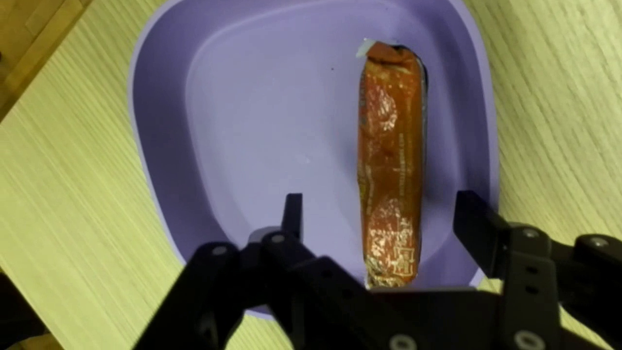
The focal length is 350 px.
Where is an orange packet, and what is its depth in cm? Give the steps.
Position in the image: (390, 161)
Edge pixels: (357, 164), (423, 164)
Size in the image = 423 − 357 = 66 px
True size ≈ 3.0 cm
Distance from the camera = focal length × true size / size in the image = 350 × 3.0 / 66 = 15.9 cm
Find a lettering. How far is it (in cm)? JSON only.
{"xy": [404, 238], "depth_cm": 17.1}
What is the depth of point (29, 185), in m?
0.295
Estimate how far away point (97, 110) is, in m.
0.246
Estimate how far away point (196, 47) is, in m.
0.197
